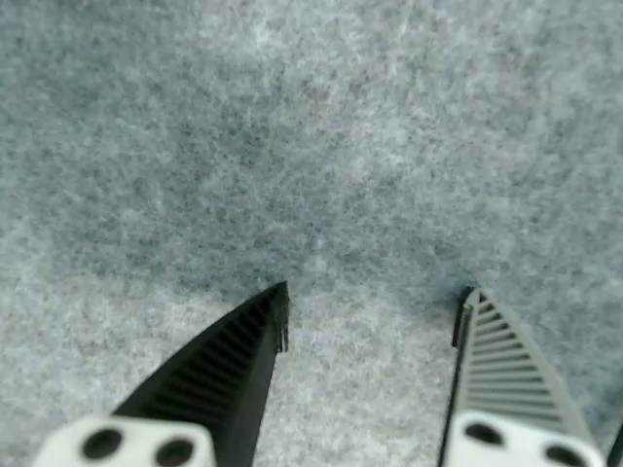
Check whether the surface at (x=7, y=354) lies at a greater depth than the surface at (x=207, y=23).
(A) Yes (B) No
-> A
